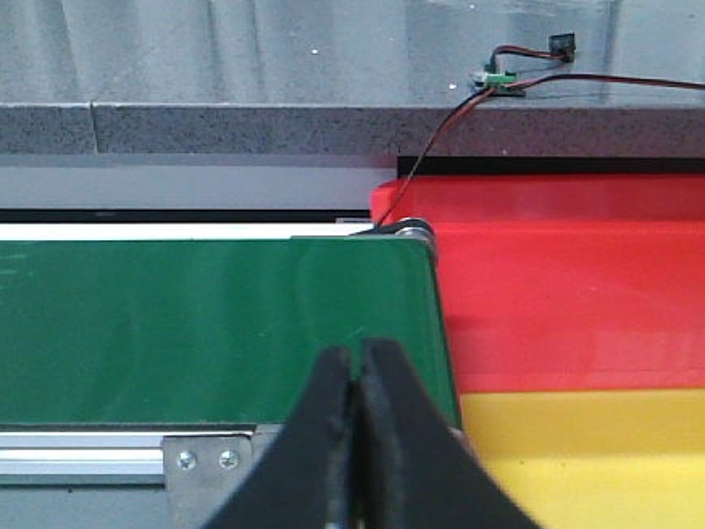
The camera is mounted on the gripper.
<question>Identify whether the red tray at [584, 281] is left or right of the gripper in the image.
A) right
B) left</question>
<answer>A)</answer>
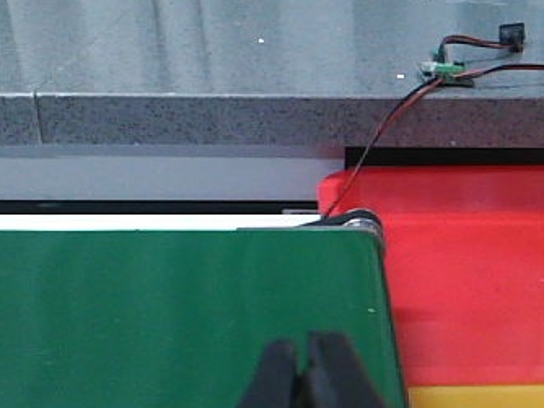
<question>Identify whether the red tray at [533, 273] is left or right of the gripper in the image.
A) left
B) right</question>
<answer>B)</answer>
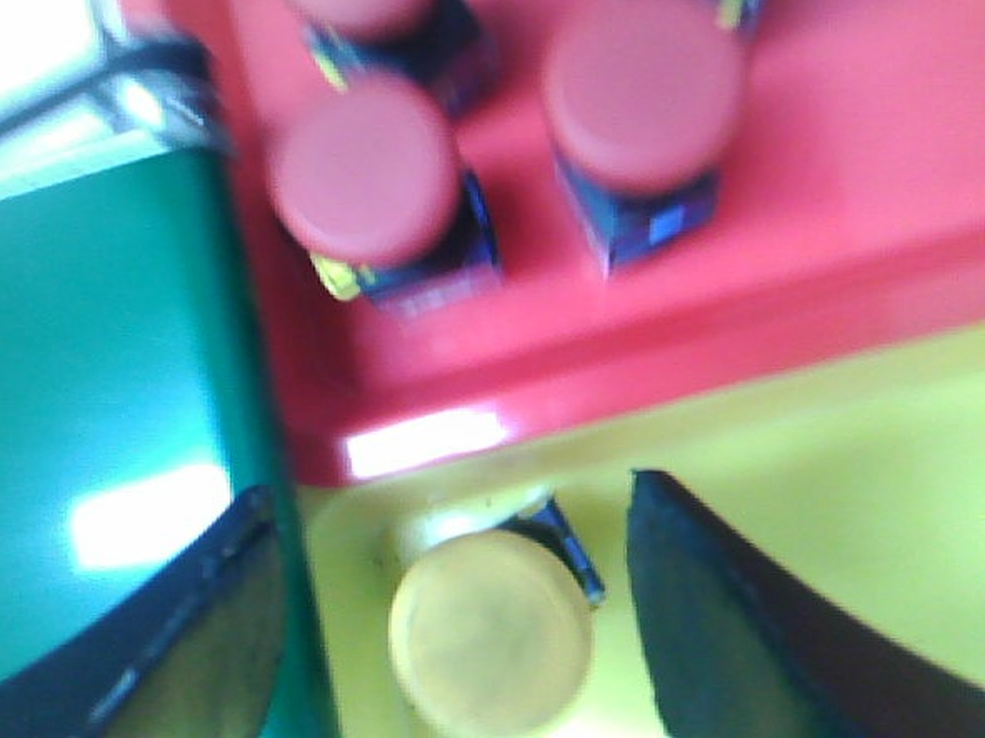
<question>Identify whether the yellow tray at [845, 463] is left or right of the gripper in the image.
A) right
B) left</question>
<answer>A)</answer>
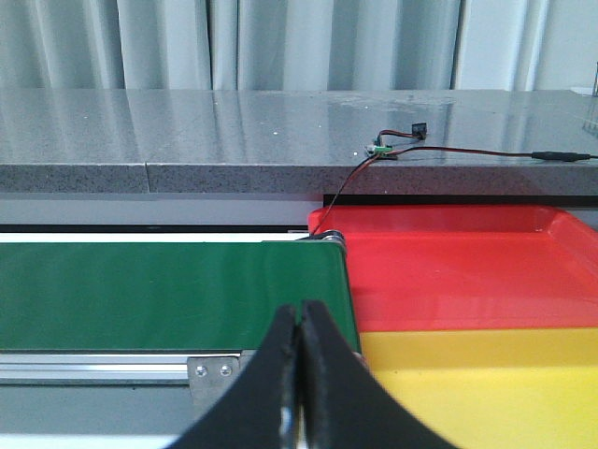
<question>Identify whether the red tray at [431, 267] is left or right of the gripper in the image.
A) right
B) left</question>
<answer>A)</answer>
